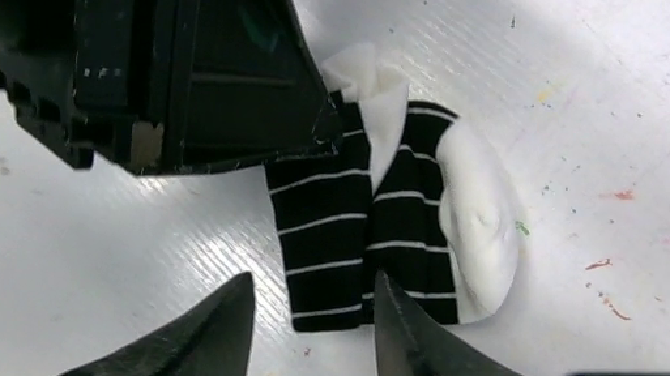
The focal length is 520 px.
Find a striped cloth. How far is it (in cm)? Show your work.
Location: (344, 233)
Edge pixels: (361, 116), (362, 322)
Size in pixels = sqrt((362 - 361)**2 + (322 - 116)**2) = 206 px
Actual size ~ 7.6 cm
Depth = focal length * actual size / size in pixels = 520 * 7.6 / 206 = 19.2 cm
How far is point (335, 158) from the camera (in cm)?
18.6
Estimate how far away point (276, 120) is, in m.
0.155
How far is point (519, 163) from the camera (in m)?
0.195
